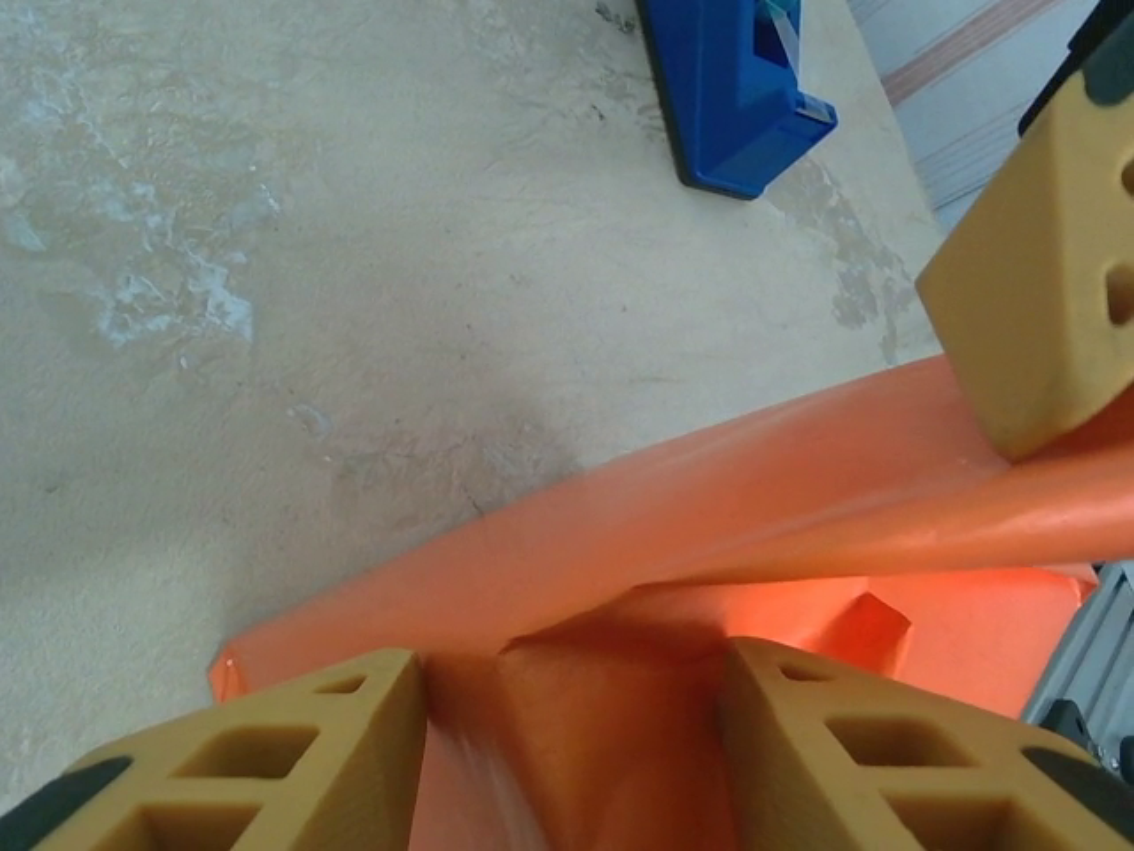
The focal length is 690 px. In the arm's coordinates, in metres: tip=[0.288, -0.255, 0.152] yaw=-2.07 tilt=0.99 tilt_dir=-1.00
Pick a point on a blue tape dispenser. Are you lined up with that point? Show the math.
Blue tape dispenser: pixel (730, 87)
Going straight down, the gripper lands at: (565, 673)
Offset right in the picture ≈ 0.164 m
Offset up in the picture ≈ 0.281 m
Picture right, in the arm's axes = (cos(yaw), sin(yaw)) = (cos(-2.07), sin(-2.07)) = (-0.479, -0.878)
Picture up, in the arm's axes = (-sin(yaw), cos(yaw)) = (0.878, -0.479)
Move = offset right × picture right + offset up × picture up = 0.164 × (-0.479, -0.878) + 0.281 × (0.878, -0.479) = (0.168, -0.279) m
Target = tip + move = (0.288, -0.255) + (0.168, -0.279) = (0.456, -0.534) m
Length of the move = √(0.168² + (-0.279)²) = 0.326 m
Lined up (within 0.02 m)? 0.326 ≥ 0.02, so no
